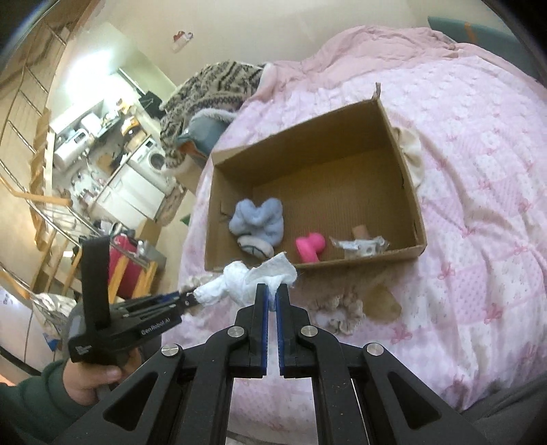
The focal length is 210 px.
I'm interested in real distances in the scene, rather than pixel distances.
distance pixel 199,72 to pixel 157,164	203 centimeters.
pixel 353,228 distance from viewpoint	27 centimeters.
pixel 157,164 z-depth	262 centimeters.
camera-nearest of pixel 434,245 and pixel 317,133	Pixel 434,245.
